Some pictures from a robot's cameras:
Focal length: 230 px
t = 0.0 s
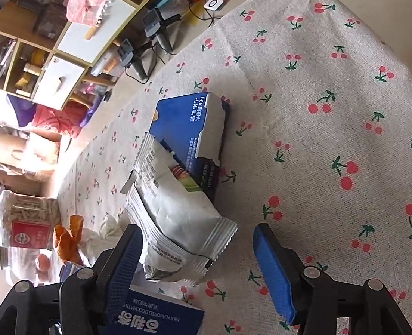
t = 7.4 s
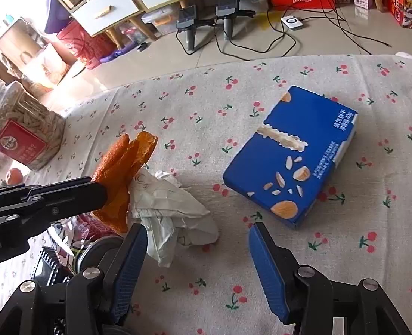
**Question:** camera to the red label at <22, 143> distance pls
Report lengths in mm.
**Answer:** ~264 mm.

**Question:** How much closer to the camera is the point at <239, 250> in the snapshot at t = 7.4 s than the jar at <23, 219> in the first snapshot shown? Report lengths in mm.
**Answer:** 154 mm.

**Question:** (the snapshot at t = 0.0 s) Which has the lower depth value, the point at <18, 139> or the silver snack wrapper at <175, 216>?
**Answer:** The silver snack wrapper at <175, 216>.

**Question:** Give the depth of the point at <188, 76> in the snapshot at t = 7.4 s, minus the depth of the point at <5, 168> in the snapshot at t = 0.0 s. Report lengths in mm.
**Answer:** -1194 mm.

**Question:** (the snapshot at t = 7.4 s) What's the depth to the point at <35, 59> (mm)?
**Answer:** ~1279 mm.

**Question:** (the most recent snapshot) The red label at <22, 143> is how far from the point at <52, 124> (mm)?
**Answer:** ~61 mm.

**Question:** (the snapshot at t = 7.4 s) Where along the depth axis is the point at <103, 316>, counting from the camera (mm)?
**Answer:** ~59 mm.

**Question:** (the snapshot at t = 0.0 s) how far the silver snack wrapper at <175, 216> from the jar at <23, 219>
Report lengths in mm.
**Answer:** ~362 mm.

